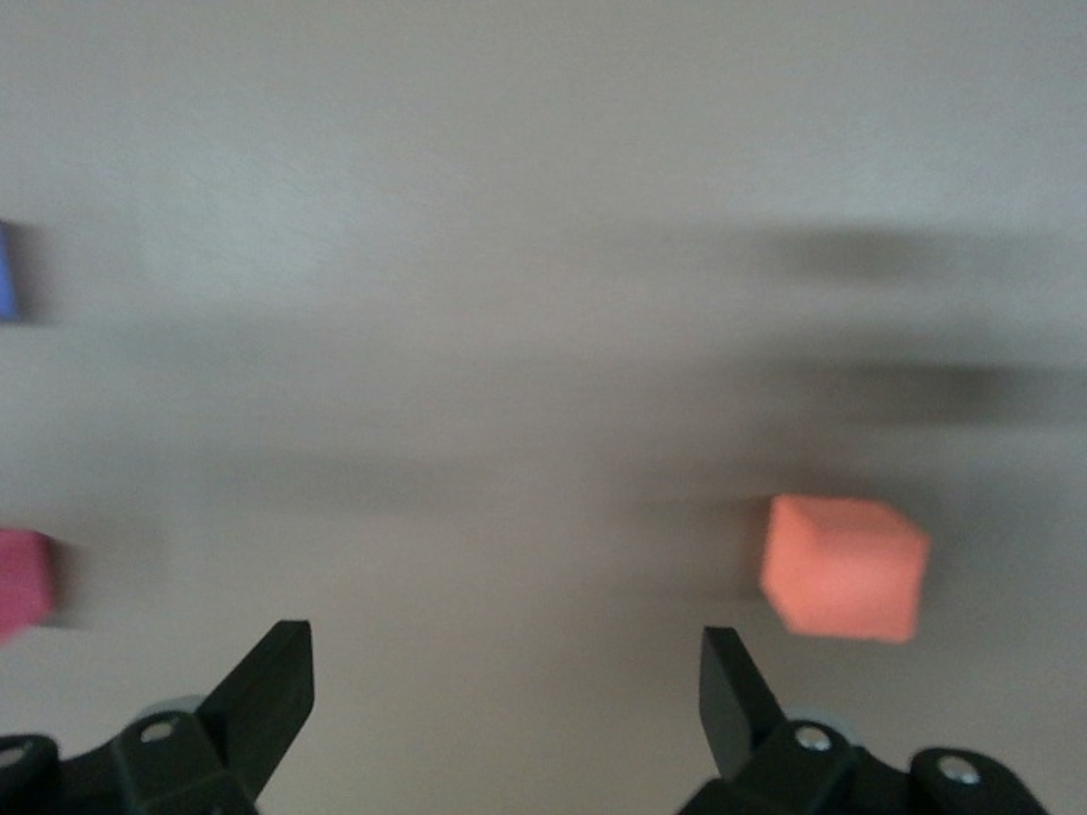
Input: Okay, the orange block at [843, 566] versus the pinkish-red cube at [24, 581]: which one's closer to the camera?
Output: The orange block
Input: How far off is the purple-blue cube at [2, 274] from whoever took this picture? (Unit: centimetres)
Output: 40 cm
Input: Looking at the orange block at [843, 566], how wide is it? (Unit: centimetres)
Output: 9 cm
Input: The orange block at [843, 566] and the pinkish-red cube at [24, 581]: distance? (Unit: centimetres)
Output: 50 cm
